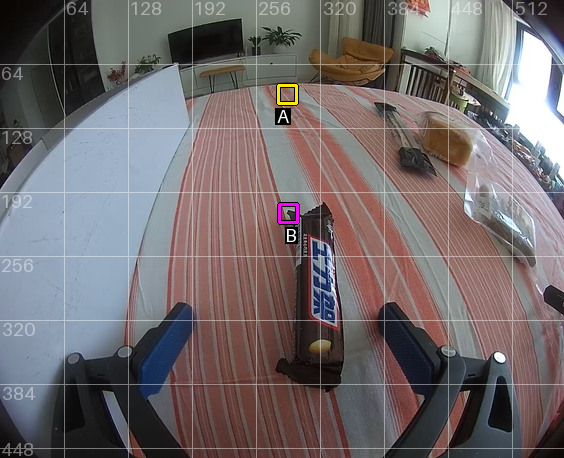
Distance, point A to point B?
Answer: 0.317 meters.
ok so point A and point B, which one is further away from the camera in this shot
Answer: Point A.
